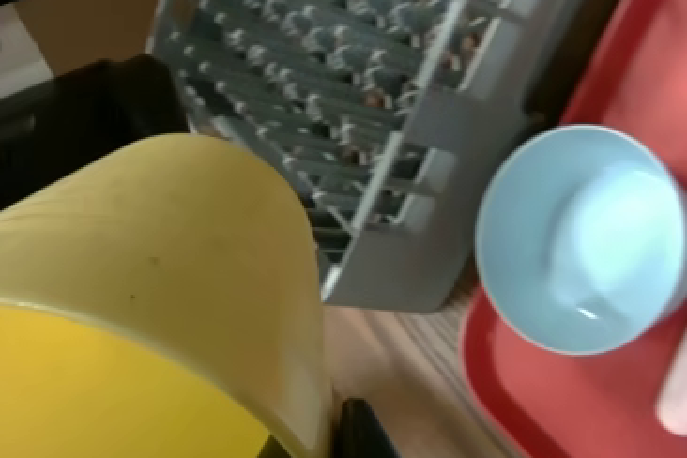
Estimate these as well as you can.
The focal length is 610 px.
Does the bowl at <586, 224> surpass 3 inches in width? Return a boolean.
True
